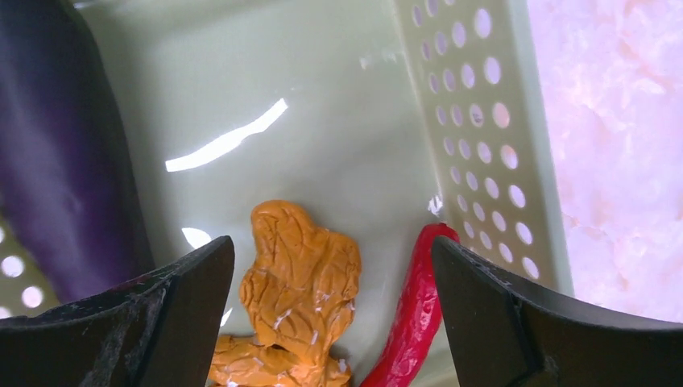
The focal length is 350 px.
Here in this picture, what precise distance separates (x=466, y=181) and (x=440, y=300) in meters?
0.057

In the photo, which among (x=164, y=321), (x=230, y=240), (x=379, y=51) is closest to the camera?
(x=164, y=321)

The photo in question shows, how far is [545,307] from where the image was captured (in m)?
0.075

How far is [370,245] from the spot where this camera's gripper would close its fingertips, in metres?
0.051

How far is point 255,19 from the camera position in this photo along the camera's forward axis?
0.531 ft

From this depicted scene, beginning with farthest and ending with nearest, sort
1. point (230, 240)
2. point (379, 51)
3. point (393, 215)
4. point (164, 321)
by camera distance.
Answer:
point (393, 215) > point (379, 51) > point (230, 240) > point (164, 321)

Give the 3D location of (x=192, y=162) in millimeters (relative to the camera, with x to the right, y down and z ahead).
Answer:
(-75, -17, 174)

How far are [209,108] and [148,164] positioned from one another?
42 mm

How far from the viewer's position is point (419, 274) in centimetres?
17.6

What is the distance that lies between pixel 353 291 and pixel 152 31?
159mm

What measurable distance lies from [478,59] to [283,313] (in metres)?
0.139

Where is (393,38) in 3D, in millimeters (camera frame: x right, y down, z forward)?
(25, -77, 171)

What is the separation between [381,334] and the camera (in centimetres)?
21.0

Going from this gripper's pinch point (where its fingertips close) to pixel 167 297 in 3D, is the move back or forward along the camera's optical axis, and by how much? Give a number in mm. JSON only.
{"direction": "back", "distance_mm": 60}

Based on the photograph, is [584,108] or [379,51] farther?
[584,108]

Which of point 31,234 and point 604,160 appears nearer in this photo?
point 31,234

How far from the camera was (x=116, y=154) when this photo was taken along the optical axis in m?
0.143

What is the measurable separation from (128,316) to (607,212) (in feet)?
0.818

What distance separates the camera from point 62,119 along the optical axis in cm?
12.4

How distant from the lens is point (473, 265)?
0.108 meters

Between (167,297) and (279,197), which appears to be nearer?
(167,297)

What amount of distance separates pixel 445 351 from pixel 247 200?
0.153 m

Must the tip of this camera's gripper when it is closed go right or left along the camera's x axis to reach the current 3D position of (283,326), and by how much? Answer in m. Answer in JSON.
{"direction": "left", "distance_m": 0.025}

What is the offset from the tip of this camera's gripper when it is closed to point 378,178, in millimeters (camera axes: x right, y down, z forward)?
(23, -30, 38)

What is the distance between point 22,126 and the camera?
0.121m

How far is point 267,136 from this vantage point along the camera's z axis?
17.5 cm

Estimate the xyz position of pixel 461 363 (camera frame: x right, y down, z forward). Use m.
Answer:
(0.039, 0.055, 0.113)
